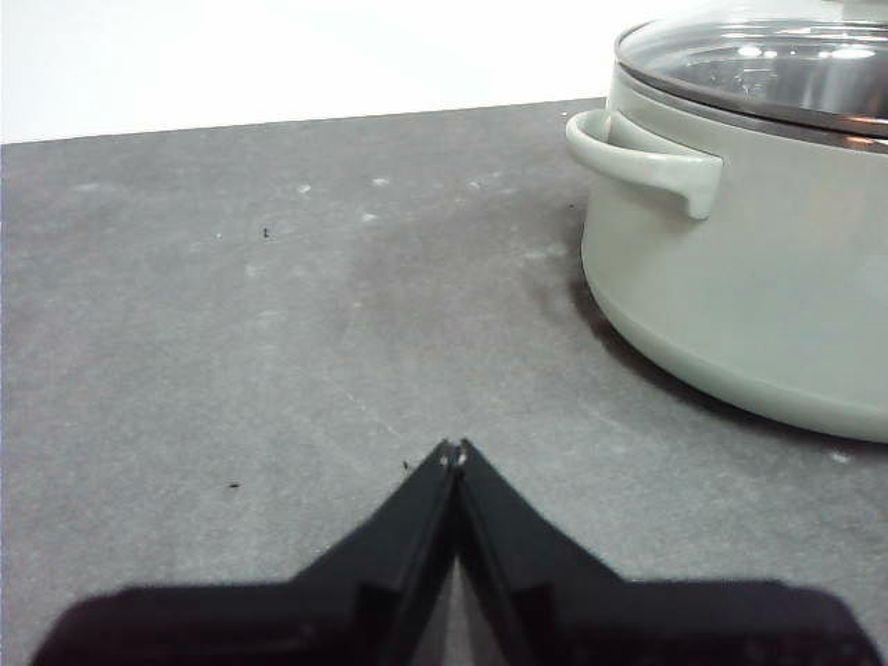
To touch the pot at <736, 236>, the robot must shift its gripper 108 millimeters right, 22 millimeters up and 126 millimeters forward.
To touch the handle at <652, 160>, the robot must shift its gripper 75 millimeters right, 50 millimeters up and 131 millimeters forward.
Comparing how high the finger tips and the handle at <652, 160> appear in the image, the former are lower.
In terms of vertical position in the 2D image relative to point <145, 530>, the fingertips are further up.
